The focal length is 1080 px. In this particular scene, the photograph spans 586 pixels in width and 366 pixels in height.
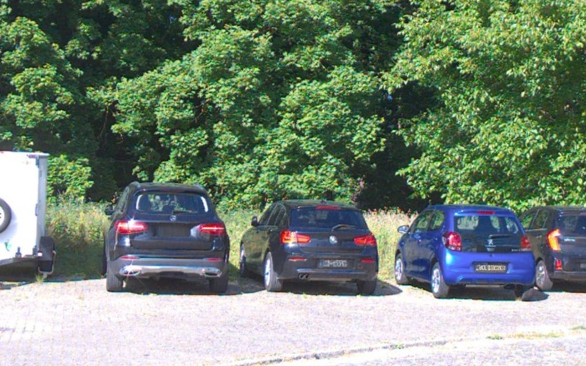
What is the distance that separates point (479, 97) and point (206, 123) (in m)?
11.2

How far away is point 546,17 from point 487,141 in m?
3.43

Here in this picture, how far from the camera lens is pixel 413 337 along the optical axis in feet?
40.2

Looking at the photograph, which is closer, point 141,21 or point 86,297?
point 86,297

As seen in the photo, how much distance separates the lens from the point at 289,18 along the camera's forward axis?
96.4 feet

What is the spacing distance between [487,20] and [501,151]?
132 inches

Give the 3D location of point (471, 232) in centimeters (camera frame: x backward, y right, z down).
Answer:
(-1725, 282, 75)

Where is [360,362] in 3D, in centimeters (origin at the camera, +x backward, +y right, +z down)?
(-1046, 65, 166)

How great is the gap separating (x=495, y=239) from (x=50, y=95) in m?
15.2

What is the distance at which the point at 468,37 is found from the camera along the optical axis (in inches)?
1032

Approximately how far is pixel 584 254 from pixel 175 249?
24.4 ft

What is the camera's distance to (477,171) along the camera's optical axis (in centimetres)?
3048

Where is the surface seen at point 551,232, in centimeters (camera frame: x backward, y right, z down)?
(-1733, 412, 76)

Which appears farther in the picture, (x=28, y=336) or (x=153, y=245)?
(x=153, y=245)

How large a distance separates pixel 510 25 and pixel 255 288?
1199 cm

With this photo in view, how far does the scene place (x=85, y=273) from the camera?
19218 millimetres

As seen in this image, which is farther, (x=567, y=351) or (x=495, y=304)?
(x=495, y=304)

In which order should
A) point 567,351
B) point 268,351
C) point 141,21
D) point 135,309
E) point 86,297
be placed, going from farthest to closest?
1. point 141,21
2. point 86,297
3. point 135,309
4. point 567,351
5. point 268,351

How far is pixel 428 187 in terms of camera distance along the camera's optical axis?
3710cm

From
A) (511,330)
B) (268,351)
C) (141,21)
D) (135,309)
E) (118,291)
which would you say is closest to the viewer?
(268,351)

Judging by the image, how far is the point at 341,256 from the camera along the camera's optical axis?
54.9ft

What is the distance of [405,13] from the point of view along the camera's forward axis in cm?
3341

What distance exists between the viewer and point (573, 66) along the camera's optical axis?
96.2ft
